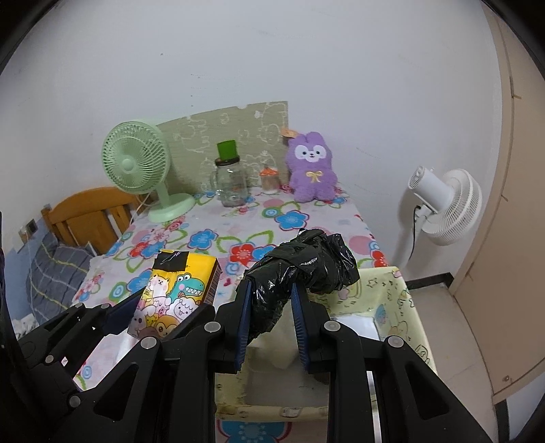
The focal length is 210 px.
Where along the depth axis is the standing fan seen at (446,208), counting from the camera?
~49.7 centimeters
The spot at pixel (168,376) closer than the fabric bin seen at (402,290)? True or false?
true
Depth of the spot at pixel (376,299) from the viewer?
~24.0 centimeters
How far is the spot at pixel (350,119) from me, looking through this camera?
~56.4 centimeters
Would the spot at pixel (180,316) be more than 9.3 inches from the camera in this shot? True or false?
false
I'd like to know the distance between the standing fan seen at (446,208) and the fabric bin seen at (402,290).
~53.9 centimeters
